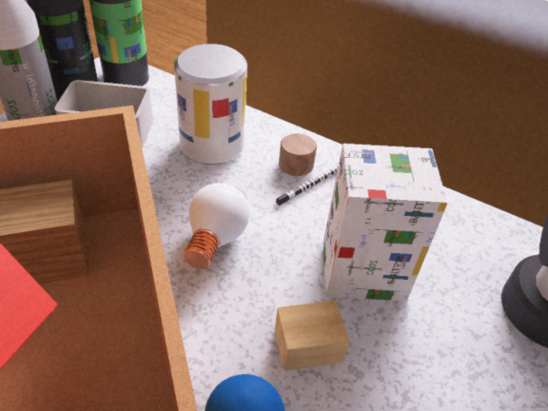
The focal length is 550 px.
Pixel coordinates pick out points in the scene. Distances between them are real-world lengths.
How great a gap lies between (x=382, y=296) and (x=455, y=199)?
0.545 feet

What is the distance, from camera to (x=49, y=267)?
1.525 feet

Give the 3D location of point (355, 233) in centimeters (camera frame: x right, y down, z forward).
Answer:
(6.3, 2.2, 43.2)

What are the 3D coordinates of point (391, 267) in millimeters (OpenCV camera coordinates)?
(97, 52, 461)

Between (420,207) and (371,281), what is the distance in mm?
93

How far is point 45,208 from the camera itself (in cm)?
44.7

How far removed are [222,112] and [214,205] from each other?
4.57 inches

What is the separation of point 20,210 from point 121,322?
125mm

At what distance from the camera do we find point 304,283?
0.500m

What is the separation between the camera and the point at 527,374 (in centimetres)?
45.2

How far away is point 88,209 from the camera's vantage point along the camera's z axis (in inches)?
20.85

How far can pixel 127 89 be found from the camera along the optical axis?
2.070ft

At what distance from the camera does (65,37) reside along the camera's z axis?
0.609m

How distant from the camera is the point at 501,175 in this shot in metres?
0.837

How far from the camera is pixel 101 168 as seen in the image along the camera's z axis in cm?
50.0

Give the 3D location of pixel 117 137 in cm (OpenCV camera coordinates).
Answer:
(-13.9, -6.0, 48.1)

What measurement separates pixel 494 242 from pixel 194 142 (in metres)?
0.321

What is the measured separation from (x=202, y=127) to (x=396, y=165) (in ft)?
0.726
